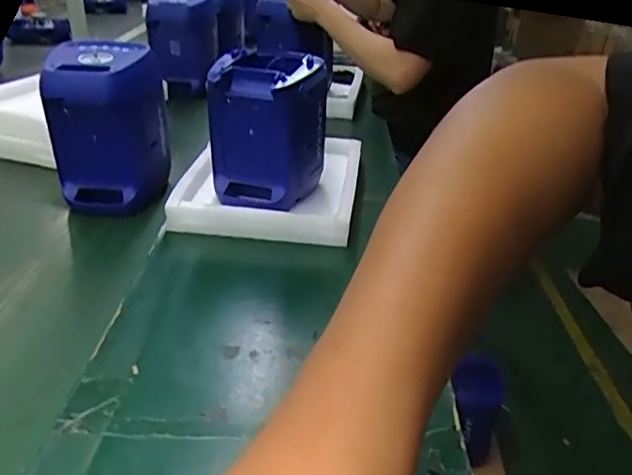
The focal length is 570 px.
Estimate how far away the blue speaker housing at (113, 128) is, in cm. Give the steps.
Edge pixels: (105, 40), (105, 215)
Actual span ≈ 29.9 cm
Apparent span = 215 - 40 = 175 px
Depth = focal length · actual span / apparent span = 570 · 29.9 / 175 = 97.4 cm
